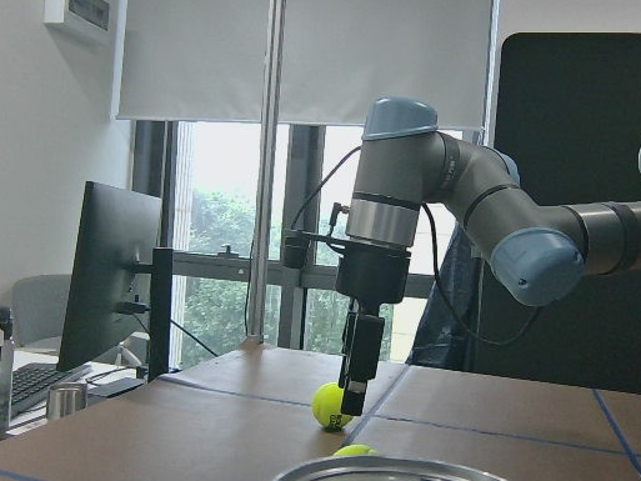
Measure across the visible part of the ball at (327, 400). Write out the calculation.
Physical size: about 6.9 cm
Opposite edges: (322, 385), (337, 430)
Size in the image = sqrt((337 - 322)^2 + (430 - 385)^2) = 47 px
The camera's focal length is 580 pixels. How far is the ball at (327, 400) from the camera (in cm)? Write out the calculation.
Depth = focal length * physical size / size in the image = 580 * 6.9 / 47 = 85.1 cm
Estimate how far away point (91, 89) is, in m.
2.62
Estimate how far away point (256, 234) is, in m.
1.40
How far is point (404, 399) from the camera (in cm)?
105.3
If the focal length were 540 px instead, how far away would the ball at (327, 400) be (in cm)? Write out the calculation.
Depth = focal length * physical size / size in the image = 540 * 6.9 / 47 = 79.3 cm
